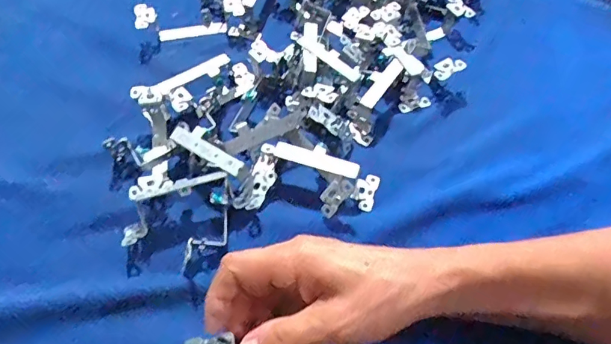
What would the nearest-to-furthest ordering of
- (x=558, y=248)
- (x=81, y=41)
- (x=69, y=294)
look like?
(x=558, y=248)
(x=69, y=294)
(x=81, y=41)

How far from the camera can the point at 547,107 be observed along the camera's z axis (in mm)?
461

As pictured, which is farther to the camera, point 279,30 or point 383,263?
point 279,30

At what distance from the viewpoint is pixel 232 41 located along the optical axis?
490mm

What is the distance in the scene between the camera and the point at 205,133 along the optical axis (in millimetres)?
392

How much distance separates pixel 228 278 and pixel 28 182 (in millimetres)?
223

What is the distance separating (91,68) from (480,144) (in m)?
0.38

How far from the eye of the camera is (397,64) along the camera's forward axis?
1.452 feet

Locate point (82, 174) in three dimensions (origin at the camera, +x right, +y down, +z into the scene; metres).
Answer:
(-0.190, 0.002, 0.405)

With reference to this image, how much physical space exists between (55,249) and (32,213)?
41 millimetres

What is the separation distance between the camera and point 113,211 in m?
0.39

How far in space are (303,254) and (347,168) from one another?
0.11 meters

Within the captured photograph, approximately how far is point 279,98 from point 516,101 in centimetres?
23.2

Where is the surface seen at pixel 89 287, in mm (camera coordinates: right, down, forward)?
(-160, 85, 353)

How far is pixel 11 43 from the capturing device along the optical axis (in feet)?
1.58

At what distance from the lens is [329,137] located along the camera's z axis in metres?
0.42

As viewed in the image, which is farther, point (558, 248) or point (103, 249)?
point (103, 249)

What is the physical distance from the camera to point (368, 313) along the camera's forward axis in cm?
28.3

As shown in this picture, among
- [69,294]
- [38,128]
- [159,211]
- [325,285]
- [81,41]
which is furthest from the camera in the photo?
[81,41]

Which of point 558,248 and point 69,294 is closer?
point 558,248

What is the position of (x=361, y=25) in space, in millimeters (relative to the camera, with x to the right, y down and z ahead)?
(54, -142, 462)

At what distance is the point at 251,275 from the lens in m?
0.29

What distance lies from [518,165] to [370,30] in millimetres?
187
